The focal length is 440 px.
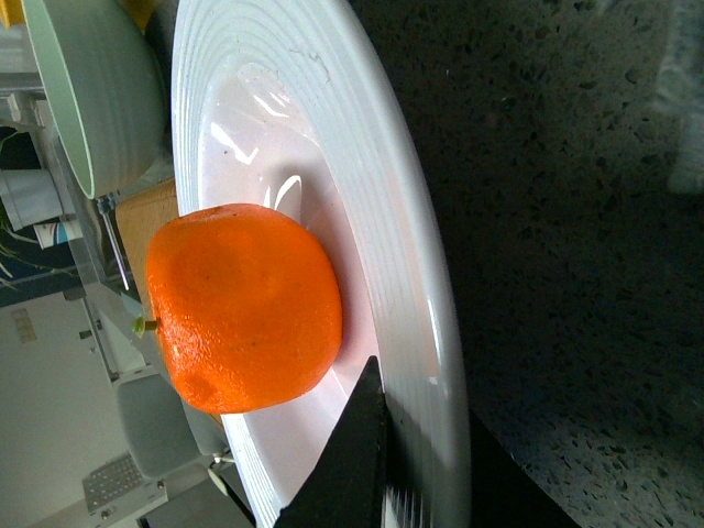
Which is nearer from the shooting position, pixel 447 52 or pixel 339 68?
pixel 339 68

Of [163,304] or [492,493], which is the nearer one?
[492,493]

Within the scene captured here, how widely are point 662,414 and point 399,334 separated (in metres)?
0.061

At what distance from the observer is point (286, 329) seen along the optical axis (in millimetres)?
133

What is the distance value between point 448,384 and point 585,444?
0.221 ft

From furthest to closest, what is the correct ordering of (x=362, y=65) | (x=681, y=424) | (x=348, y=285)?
(x=348, y=285) → (x=681, y=424) → (x=362, y=65)

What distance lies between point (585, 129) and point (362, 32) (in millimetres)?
48

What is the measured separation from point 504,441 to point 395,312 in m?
0.079

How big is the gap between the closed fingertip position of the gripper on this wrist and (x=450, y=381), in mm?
40

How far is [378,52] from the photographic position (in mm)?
119

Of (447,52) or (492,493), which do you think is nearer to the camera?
(492,493)

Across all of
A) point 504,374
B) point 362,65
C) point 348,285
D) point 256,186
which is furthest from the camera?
point 256,186

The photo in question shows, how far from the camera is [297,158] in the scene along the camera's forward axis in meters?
0.151

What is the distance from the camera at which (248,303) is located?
130 millimetres

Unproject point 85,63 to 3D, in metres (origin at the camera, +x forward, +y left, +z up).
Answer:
(0.234, 0.144, 0.111)

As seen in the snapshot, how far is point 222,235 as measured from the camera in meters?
0.132

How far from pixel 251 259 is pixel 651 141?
10.3 cm

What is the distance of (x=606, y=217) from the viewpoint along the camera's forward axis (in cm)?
8.5

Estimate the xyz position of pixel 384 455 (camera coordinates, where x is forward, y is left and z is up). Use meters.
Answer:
(0.074, -0.005, -0.032)

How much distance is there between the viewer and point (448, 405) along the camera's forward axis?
2.45 inches

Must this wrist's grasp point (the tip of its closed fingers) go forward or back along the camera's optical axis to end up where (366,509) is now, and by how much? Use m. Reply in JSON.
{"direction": "back", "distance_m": 0.042}

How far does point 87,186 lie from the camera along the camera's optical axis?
1.099ft

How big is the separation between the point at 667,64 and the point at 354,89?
0.051m

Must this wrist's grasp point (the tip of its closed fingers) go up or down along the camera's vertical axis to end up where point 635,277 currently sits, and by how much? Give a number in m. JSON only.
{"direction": "up", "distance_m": 0.021}

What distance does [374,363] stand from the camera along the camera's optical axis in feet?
0.323

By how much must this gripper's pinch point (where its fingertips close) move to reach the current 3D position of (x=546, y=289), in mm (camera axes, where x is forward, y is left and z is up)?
(1, -37, 18)

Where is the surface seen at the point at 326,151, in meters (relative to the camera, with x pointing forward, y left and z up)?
(0.083, 0.005, 0.022)
